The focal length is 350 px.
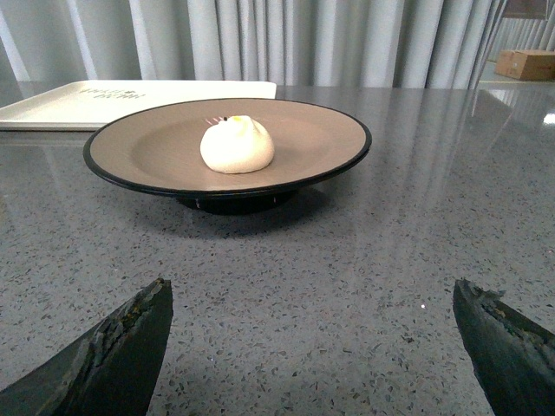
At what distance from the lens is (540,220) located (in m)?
0.259

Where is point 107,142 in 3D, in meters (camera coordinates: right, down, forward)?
(-0.135, -0.055, 0.271)

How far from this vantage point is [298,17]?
63.3 centimetres

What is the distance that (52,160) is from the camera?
0.365 meters

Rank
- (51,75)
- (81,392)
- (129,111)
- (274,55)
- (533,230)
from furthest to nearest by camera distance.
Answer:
(51,75), (274,55), (129,111), (533,230), (81,392)

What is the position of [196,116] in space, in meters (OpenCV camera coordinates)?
(-0.083, -0.097, 0.350)

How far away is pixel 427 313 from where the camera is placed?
0.180m

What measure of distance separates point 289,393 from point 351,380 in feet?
0.090

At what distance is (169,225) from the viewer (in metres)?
0.253

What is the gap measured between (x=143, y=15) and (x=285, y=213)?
1.933 ft

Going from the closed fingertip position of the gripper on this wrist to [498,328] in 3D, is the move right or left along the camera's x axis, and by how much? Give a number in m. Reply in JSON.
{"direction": "right", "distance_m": 0.044}

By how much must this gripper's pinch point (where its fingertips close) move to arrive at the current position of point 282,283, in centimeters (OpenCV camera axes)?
(-0.5, 1.9, 9.9)

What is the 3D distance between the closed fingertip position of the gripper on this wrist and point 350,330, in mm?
83

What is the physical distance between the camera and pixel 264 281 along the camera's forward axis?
202mm

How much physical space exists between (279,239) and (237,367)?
100 millimetres

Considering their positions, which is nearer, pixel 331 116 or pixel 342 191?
pixel 342 191

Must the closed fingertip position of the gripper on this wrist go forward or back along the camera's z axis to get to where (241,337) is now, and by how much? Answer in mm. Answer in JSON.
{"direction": "forward", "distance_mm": 66}

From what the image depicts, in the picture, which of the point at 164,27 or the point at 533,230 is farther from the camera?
the point at 164,27

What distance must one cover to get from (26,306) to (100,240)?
0.063 metres

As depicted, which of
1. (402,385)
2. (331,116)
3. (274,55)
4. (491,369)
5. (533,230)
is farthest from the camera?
(274,55)

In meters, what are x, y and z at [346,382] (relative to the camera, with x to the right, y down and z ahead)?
(0.029, 0.073, 0.147)

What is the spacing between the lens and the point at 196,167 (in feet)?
0.988

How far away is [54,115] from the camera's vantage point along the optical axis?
0.495m

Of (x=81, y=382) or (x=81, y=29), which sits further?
(x=81, y=29)

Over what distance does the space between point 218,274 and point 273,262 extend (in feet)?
0.115

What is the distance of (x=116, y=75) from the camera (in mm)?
730

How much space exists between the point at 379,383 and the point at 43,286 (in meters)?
0.189
